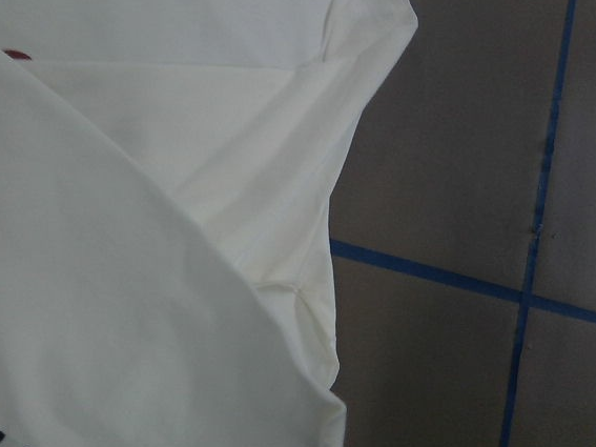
> How much distance separates the camera from the spot at column 581, row 298, in millimetres?
Estimated at 428 millimeters.
> What's the depth to the spot at column 257, row 267, in millimetres?
The spot at column 257, row 267 sits about 278 millimeters away.
> Farther one, the spot at column 272, row 186 or the spot at column 158, row 388?
My answer is the spot at column 272, row 186.
> How far is it from the spot at column 158, row 388 over to the spot at column 272, row 186, in millimetres?
About 126 millimeters.
> How far away does the spot at column 572, row 150 sit from the point where this was shot, in millimetres?
Looks like 429 millimeters.
> Which is further off, the spot at column 531, row 232 or the spot at column 208, row 445?
It's the spot at column 531, row 232.
